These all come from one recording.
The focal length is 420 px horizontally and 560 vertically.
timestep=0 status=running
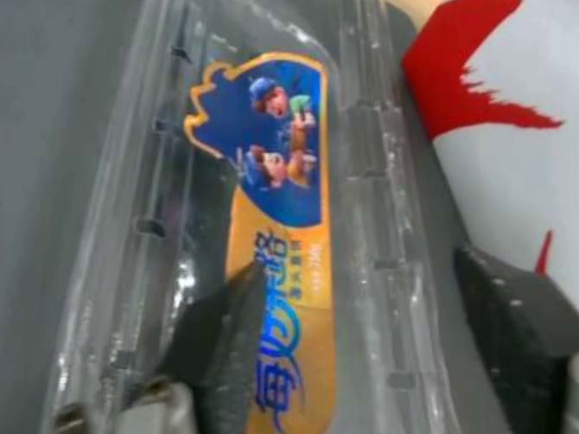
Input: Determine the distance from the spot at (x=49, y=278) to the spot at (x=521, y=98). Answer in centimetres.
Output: roughly 26.1 cm
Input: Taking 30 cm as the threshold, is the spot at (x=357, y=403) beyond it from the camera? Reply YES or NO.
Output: NO
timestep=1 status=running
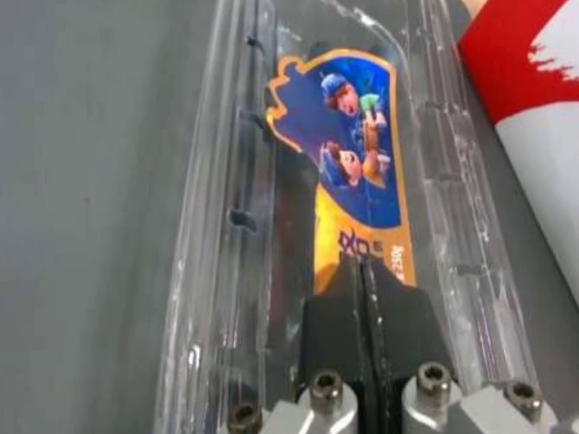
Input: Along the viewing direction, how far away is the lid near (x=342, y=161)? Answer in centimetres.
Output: roughly 17.3 cm
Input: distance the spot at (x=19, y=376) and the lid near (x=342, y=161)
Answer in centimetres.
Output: roughly 11.9 cm
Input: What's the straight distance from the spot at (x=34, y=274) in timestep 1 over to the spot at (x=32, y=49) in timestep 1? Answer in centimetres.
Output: roughly 7.2 cm
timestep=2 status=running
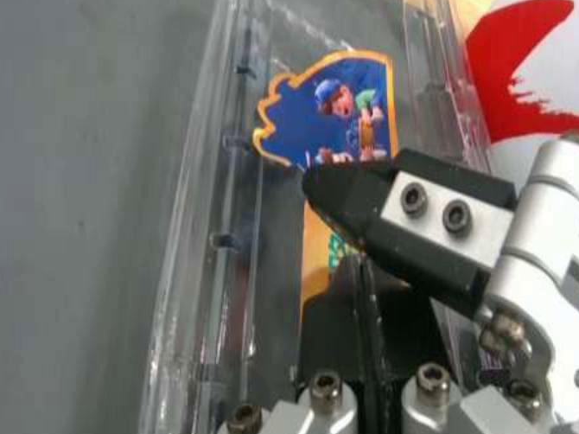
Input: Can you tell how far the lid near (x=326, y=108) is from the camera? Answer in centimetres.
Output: roughly 18.6 cm
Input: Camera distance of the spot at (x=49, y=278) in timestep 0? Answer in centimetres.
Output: roughly 14.6 cm
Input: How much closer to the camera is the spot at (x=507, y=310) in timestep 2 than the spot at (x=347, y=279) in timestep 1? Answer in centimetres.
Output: 4.2 cm
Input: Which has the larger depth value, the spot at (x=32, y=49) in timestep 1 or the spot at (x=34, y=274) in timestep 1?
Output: the spot at (x=32, y=49) in timestep 1
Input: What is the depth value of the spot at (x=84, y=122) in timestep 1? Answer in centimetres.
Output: roughly 16.0 cm
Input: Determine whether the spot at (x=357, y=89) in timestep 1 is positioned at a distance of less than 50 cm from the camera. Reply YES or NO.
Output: YES
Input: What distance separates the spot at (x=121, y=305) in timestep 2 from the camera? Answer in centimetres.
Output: roughly 14.7 cm
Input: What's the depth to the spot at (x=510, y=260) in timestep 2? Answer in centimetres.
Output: roughly 9.8 cm
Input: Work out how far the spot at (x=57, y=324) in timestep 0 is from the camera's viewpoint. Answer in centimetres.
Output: roughly 14.1 cm
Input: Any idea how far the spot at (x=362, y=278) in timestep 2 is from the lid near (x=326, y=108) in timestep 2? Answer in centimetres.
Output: roughly 7.0 cm
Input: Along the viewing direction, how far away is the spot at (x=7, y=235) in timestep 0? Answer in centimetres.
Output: roughly 14.6 cm
